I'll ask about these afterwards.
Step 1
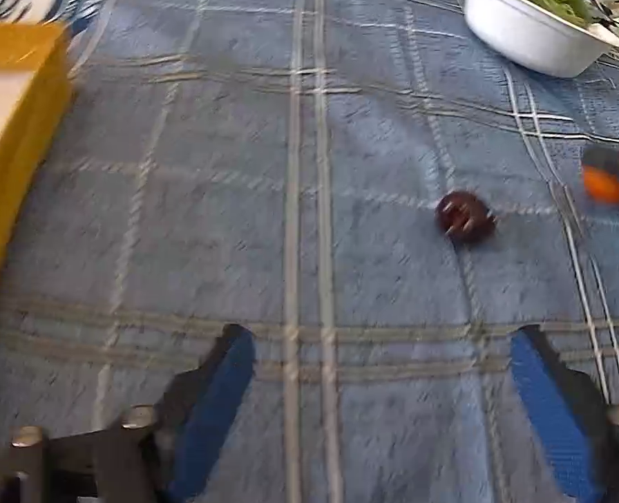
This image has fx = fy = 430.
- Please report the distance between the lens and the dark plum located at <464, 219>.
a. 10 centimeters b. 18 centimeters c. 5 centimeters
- b. 18 centimeters
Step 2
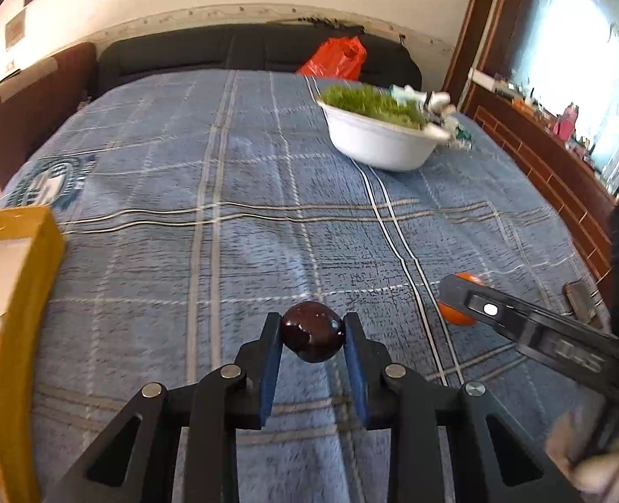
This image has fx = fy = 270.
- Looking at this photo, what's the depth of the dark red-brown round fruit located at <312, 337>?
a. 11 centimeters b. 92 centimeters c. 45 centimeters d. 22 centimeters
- a. 11 centimeters
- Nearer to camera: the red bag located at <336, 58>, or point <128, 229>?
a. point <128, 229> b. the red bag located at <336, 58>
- a. point <128, 229>
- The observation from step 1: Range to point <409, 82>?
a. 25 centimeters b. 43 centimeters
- a. 25 centimeters
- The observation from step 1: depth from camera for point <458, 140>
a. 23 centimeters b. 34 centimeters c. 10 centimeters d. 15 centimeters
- a. 23 centimeters
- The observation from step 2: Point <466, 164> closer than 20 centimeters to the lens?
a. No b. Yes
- a. No
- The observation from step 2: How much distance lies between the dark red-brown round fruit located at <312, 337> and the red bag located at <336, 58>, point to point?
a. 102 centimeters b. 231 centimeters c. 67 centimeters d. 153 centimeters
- a. 102 centimeters
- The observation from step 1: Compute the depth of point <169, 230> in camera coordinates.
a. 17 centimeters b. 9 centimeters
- a. 17 centimeters
